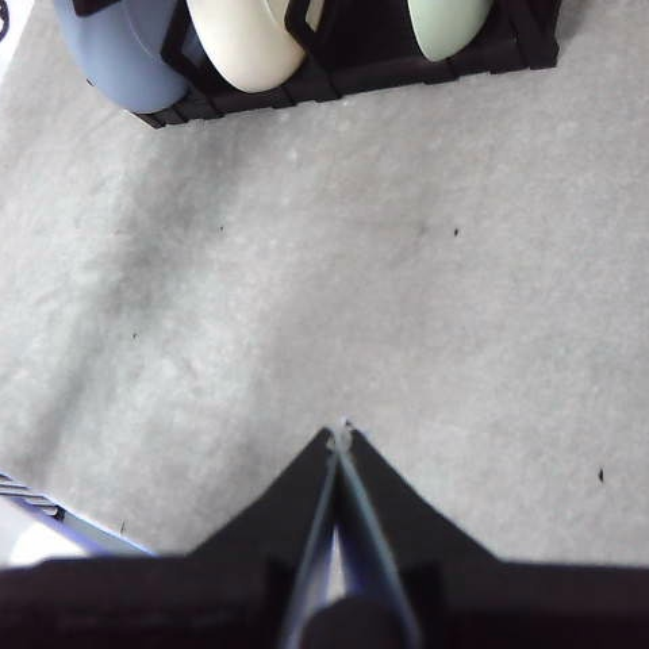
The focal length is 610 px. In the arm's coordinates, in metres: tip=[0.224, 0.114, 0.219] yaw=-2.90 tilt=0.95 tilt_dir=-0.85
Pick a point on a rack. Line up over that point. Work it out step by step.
Rack: pixel (364, 50)
Where the gripper would land: (578, 534)
Error right in the picture ≈ -0.102 m
Error up in the picture ≈ 0.359 m
Picture right, in the arm's axes = (cos(yaw), sin(yaw)) = (cos(-2.90), sin(-2.90)) = (-0.971, -0.239)
Picture up, in the arm's axes = (-sin(yaw), cos(yaw)) = (0.239, -0.971)
Move = error right × picture right + error up × picture up = -0.102 × (-0.971, -0.239) + 0.359 × (0.239, -0.971) = (0.185, -0.324) m
Target = tip + move = (0.224, 0.114) + (0.185, -0.324) = (0.409, -0.210) m
Length of the move = √(0.185² + (-0.324)²) = 0.373 m
Lined up before moving (within 0.02 m)? 0.373 ≥ 0.02, so no
